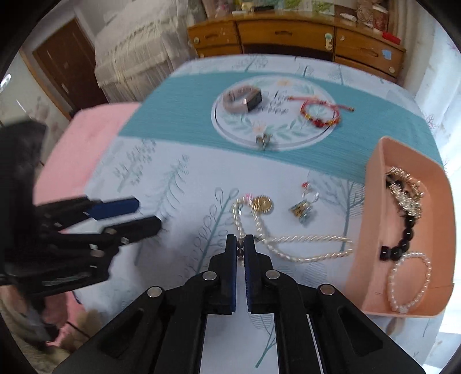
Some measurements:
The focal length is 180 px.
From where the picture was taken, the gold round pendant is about 18 cm away.
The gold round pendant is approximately 2 cm in width.
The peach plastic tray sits 9 cm from the camera.
